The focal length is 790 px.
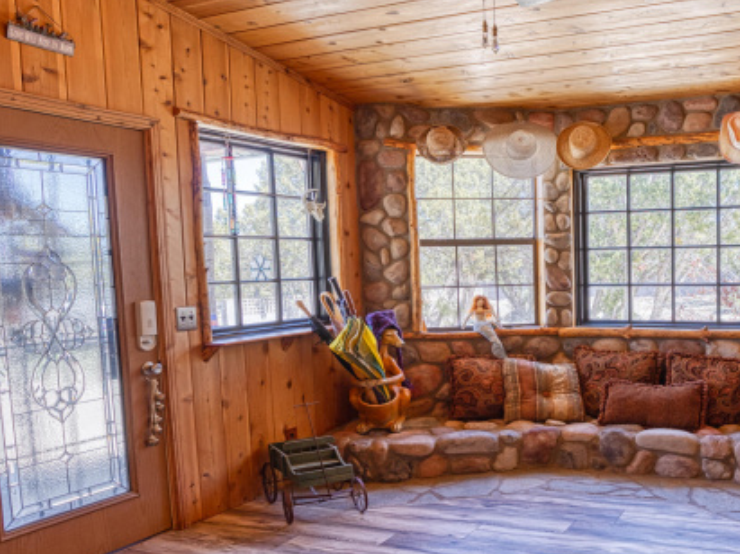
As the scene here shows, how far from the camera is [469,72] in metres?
4.71

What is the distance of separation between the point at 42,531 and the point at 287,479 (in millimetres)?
1132

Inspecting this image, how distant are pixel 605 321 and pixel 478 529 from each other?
212 centimetres

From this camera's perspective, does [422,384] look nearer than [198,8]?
No

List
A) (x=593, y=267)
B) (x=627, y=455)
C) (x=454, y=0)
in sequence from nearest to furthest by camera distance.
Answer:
(x=454, y=0) < (x=627, y=455) < (x=593, y=267)

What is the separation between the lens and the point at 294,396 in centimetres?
491

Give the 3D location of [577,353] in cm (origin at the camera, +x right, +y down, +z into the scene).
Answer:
(142, 52, 520)

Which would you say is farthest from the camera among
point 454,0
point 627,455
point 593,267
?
point 593,267

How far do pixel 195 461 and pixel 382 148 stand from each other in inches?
92.9

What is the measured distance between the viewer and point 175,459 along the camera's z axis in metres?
4.13

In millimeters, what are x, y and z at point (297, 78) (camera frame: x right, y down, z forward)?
(-393, -1172, 4954)

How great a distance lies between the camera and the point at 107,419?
3858 mm

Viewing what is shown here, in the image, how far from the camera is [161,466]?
4.09m

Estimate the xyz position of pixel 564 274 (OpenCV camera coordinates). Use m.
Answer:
(1.35, -0.02, 5.31)

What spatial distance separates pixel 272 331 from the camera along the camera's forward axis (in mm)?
4759

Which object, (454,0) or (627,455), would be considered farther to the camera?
(627,455)

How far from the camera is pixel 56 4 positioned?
146 inches

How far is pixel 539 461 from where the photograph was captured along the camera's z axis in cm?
476

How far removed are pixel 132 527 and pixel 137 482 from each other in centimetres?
21

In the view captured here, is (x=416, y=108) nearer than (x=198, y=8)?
No

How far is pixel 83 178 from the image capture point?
3.82m

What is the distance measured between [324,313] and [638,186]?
2.25 metres

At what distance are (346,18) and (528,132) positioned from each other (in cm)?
119
